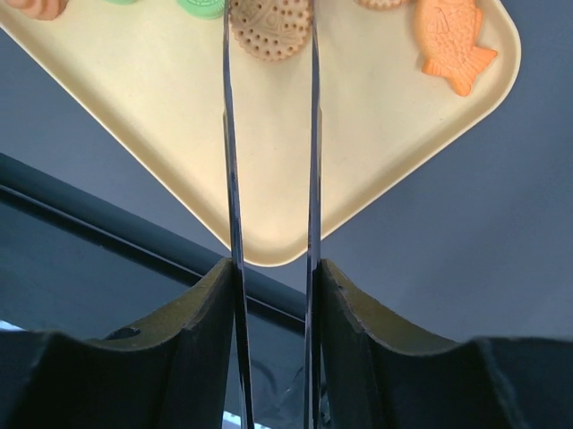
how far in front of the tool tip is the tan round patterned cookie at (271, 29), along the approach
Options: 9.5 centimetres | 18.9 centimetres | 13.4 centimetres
13.4 centimetres
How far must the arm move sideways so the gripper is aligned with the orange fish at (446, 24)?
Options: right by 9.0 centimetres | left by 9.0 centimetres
right by 9.0 centimetres
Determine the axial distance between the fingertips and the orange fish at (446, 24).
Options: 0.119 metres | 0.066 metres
0.119 metres
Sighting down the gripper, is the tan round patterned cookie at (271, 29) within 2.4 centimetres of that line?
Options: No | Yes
No
